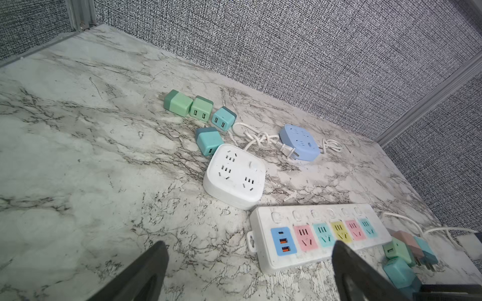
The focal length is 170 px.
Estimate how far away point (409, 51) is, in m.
0.57
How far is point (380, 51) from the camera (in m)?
0.57
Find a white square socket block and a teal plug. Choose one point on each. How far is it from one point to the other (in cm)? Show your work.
White square socket block: at (233, 182), depth ≈ 25.5 cm
Teal plug: at (208, 138), depth ≈ 30.1 cm
Gap across the image ≈ 8.2 cm
Depth gap = 30.1 − 25.5 = 4.6 cm
Straight-line distance = √(gap across the image² + depth gap²) = √(8.2² + 4.6²) = 9.4 cm
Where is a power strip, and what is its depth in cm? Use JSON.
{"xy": [295, 233], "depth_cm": 24.6}
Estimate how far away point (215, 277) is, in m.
0.20
